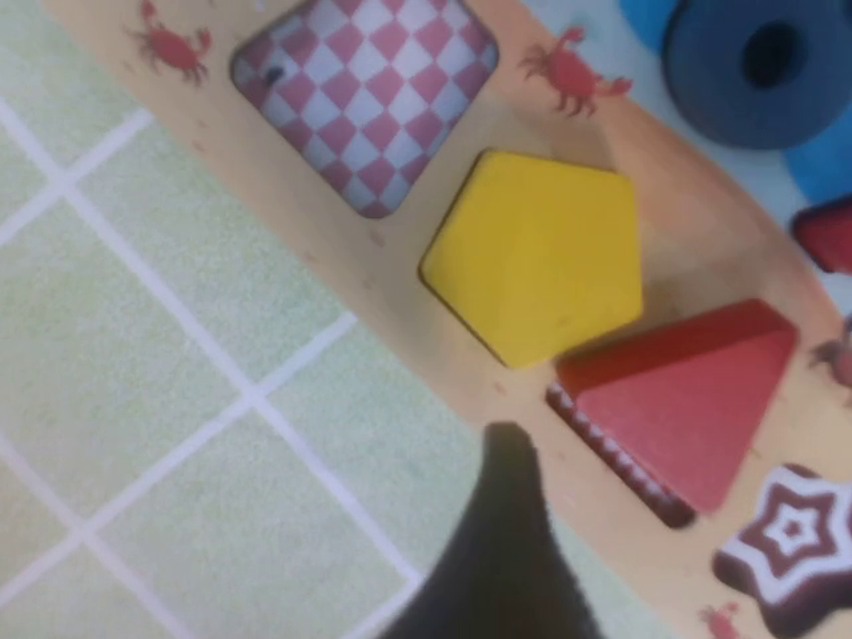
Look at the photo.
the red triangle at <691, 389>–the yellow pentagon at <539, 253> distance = 35 millimeters
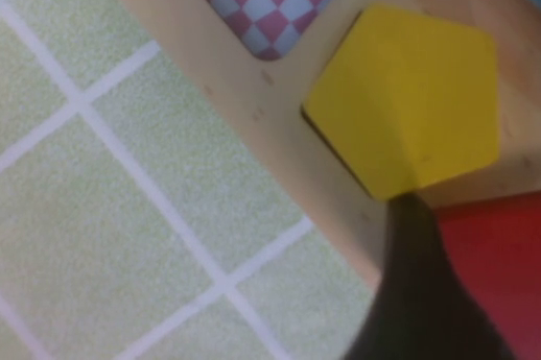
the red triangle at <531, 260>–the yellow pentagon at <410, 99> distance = 38 millimeters
